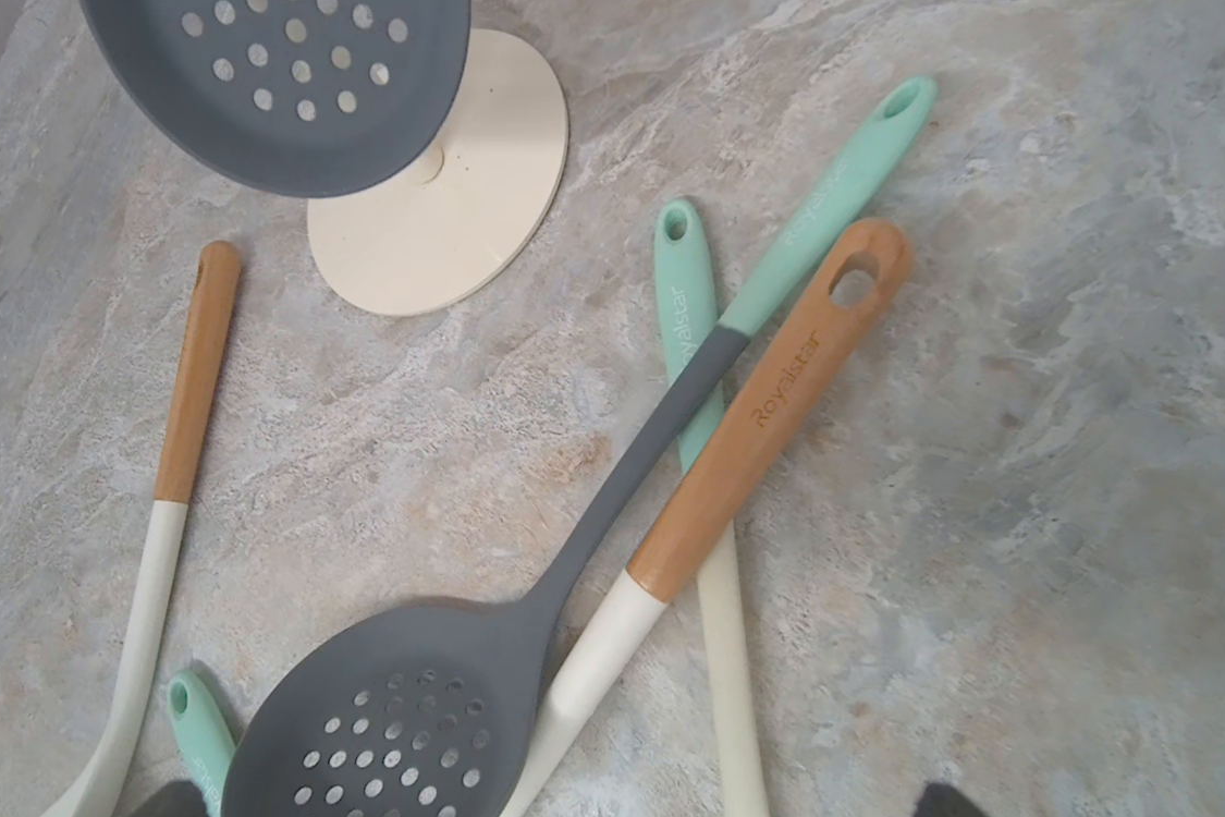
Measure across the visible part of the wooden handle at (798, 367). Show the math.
Physical size: about 12.7 cm
Edges: (647, 590), (895, 226)
Size in the image = sqrt((895 - 647)^2 + (590 - 226)^2) = 440 px
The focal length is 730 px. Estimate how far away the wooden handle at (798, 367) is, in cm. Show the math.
Distance from the camera = focal length * physical size / size in the image = 730 * 12.7 / 440 = 21.1 cm
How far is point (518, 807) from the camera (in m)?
0.25
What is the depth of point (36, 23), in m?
0.58
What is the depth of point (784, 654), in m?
0.24
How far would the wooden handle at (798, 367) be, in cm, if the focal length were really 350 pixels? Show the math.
Distance from the camera = focal length * physical size / size in the image = 350 * 12.7 / 440 = 10.1 cm
